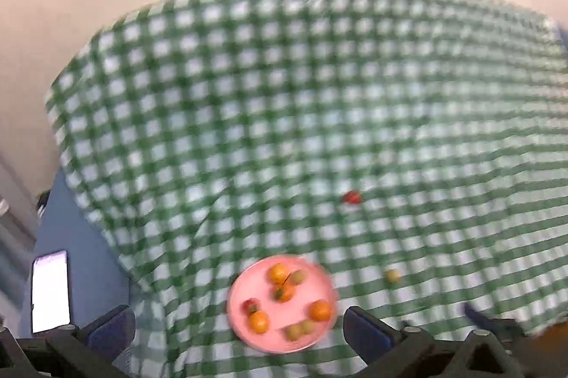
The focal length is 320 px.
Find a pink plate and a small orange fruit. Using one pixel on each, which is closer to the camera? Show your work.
Pink plate: pixel (253, 282), depth ≈ 61.3 cm
Small orange fruit: pixel (319, 309), depth ≈ 53.9 cm
Depths: 53.9 < 61.3
Closer: small orange fruit
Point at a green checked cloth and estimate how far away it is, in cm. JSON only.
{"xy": [217, 123], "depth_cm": 71.4}
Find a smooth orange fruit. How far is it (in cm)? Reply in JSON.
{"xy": [279, 273], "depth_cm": 59.9}
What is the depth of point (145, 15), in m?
0.58
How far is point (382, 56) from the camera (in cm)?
66.5
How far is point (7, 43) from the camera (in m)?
0.60
